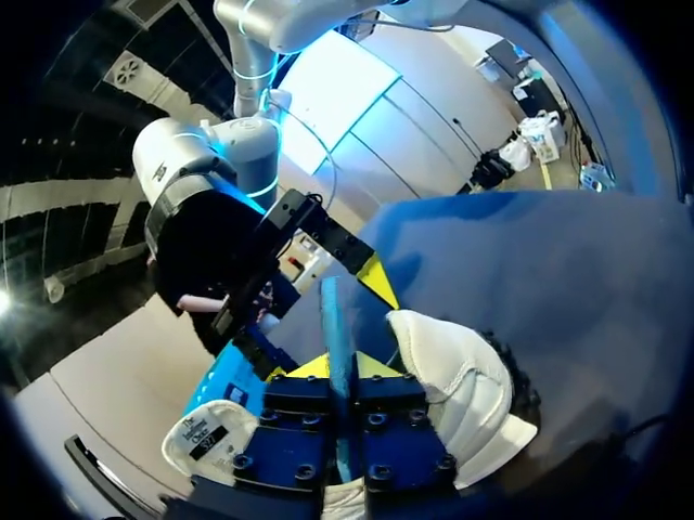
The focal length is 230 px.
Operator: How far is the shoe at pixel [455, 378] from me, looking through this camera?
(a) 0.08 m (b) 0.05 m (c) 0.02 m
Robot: (a) 0.08 m
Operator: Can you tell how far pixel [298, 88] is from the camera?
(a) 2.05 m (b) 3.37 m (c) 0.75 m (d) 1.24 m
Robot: (d) 1.24 m
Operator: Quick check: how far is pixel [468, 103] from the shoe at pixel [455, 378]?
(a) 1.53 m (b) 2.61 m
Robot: (b) 2.61 m
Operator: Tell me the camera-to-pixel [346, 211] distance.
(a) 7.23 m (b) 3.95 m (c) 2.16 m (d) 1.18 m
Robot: (c) 2.16 m
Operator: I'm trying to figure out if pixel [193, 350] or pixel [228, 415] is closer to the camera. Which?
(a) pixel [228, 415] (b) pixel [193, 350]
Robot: (a) pixel [228, 415]
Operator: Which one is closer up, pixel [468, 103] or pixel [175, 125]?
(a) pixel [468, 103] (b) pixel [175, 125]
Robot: (b) pixel [175, 125]
